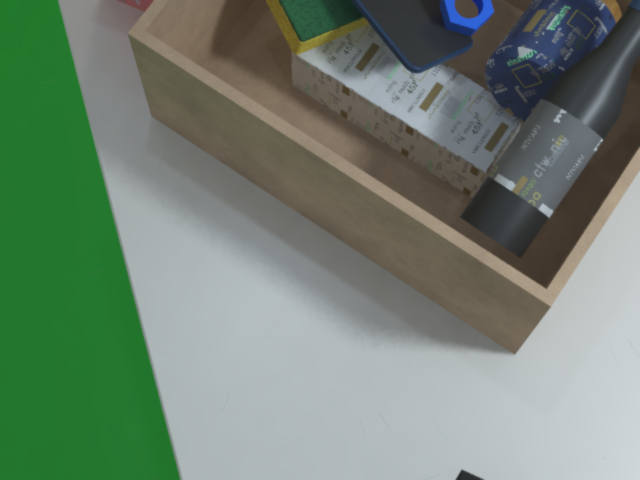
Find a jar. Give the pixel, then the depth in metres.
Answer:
[545, 49], 1.038 metres

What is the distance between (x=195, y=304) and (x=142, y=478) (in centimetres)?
82.4

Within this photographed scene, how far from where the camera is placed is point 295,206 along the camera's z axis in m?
1.142

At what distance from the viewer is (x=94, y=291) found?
6.446 feet

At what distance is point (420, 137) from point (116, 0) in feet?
1.098

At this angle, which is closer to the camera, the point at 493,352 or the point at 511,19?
the point at 493,352

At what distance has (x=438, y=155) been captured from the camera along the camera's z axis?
1.119 metres

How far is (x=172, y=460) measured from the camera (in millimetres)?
1888

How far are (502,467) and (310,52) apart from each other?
400mm

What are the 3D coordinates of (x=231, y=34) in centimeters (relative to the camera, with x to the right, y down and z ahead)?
(-8.4, -19.6, 120.3)

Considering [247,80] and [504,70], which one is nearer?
[504,70]

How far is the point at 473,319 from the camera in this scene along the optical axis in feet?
3.615

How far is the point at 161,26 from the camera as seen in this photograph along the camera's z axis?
1045mm

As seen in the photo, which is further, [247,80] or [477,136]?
[247,80]

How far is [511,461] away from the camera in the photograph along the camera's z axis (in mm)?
1088

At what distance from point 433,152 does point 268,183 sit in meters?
0.150

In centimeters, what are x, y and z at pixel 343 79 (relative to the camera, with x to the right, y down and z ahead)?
(2.1, -14.2, 111.4)

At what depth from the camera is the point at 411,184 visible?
1.160 m
